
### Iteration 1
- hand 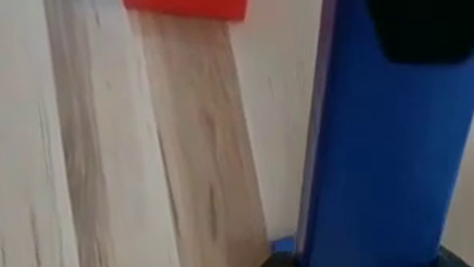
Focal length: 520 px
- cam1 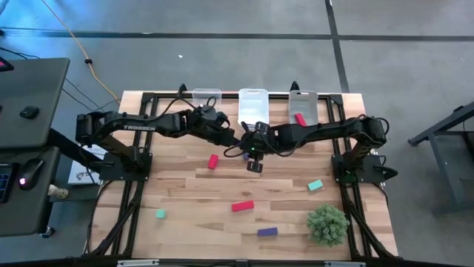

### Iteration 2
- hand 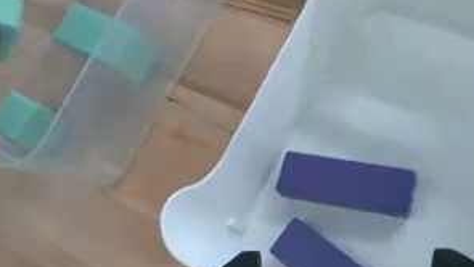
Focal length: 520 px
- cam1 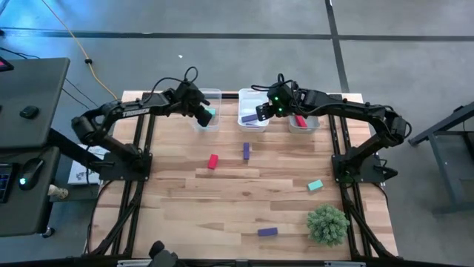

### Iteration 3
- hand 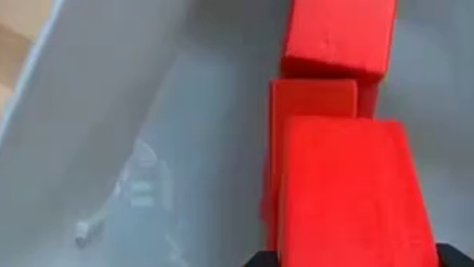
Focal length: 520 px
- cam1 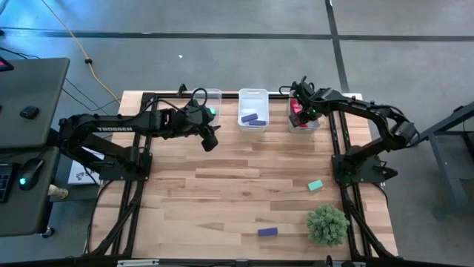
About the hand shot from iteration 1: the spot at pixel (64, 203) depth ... 24.9 cm
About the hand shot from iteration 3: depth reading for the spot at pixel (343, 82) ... 13.7 cm
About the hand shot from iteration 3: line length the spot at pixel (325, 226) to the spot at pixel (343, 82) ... 5.4 cm
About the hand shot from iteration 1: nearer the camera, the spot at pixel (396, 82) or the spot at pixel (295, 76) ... The spot at pixel (396, 82)
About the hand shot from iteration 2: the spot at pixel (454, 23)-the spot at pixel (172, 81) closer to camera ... The spot at pixel (454, 23)
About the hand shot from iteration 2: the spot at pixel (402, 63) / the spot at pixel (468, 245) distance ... 11.5 cm
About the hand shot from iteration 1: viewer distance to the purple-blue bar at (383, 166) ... 8.4 cm
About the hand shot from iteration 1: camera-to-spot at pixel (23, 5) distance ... 27.2 cm
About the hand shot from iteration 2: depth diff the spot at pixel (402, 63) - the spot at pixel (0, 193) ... -8.2 cm
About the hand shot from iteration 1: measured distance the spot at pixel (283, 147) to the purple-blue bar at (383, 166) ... 17.9 cm
